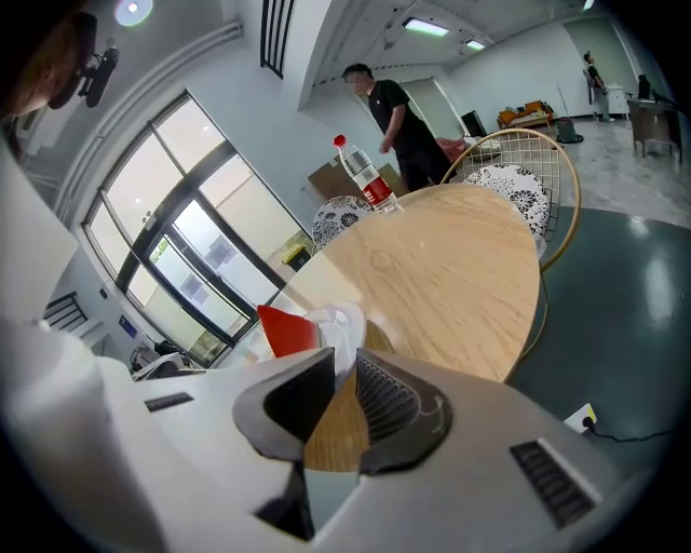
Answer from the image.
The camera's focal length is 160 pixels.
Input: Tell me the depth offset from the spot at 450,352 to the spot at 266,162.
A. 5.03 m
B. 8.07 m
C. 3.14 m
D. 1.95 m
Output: D
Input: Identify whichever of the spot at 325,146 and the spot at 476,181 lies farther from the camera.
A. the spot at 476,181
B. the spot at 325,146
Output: B
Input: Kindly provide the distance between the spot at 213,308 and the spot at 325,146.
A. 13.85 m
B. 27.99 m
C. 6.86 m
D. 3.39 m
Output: D
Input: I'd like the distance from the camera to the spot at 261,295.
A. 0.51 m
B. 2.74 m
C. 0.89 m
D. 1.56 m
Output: B
